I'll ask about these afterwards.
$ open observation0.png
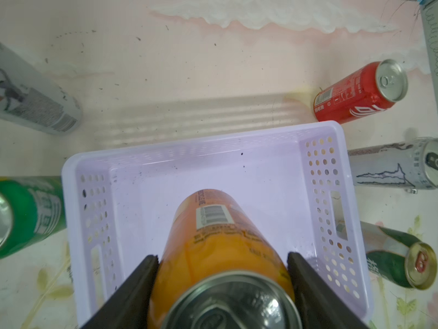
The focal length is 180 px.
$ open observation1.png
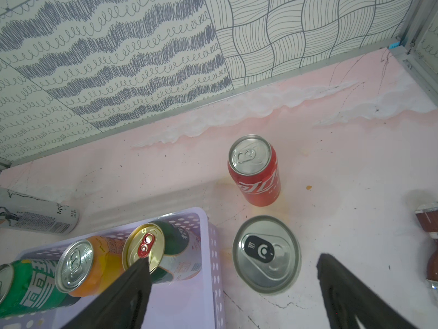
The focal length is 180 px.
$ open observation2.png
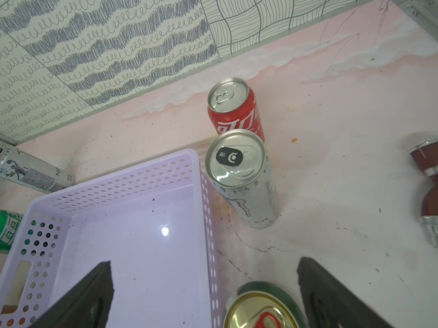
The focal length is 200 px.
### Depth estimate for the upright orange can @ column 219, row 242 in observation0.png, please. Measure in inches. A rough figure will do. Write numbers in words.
three inches

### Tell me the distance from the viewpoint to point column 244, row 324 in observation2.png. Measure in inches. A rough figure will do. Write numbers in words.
six inches

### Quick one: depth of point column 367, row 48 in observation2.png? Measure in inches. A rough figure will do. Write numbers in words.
fourteen inches

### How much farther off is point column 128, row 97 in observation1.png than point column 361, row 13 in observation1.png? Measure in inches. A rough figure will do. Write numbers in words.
six inches

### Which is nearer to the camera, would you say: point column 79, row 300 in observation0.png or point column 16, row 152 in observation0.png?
point column 79, row 300 in observation0.png

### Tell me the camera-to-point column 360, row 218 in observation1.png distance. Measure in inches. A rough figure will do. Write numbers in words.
ten inches

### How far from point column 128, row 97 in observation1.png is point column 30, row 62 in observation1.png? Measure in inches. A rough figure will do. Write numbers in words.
seven inches

